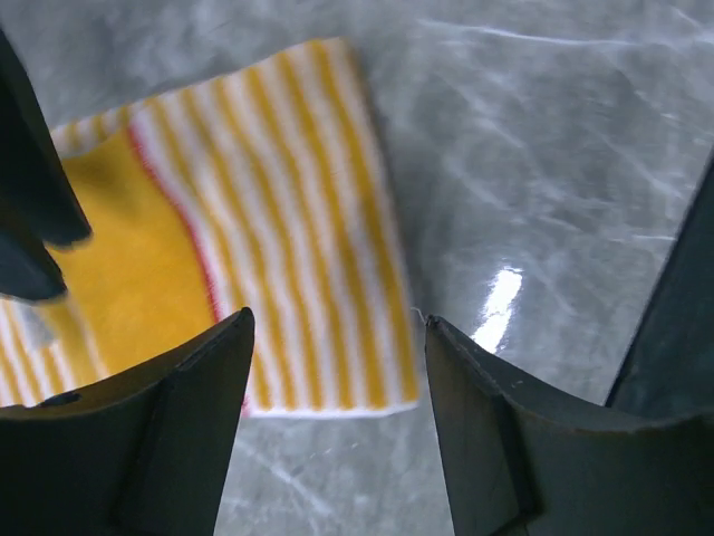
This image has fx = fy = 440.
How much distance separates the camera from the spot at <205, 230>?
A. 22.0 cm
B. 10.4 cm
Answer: A
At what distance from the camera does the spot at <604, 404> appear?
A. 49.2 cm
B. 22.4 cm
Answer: B
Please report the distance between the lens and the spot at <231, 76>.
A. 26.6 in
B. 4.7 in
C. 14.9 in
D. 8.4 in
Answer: D
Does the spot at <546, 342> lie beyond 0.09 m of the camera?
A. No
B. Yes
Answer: B
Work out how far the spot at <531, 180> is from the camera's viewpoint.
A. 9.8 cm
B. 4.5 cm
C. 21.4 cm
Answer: C
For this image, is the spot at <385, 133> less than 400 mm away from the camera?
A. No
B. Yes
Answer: B
